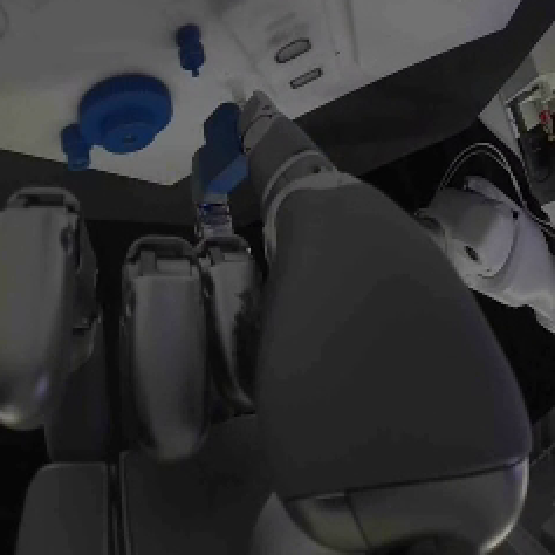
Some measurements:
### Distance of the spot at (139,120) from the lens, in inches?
7 in

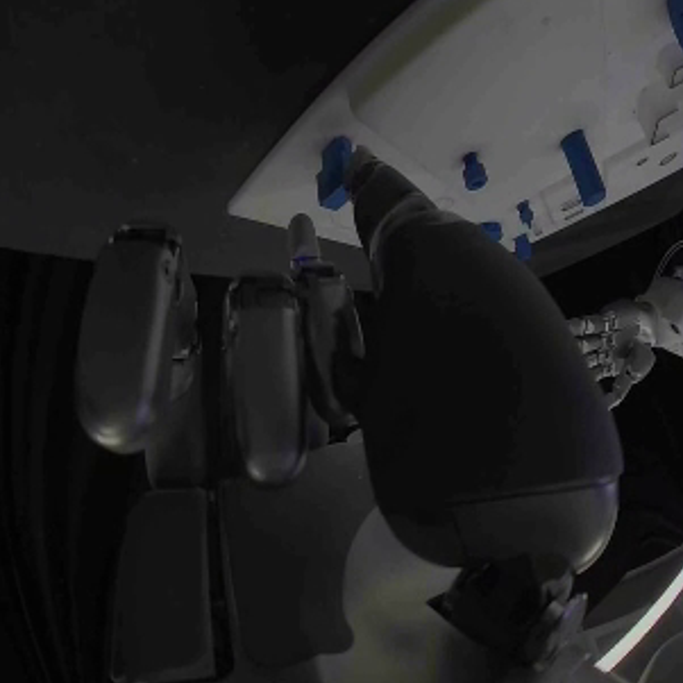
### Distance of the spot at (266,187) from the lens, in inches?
7 in

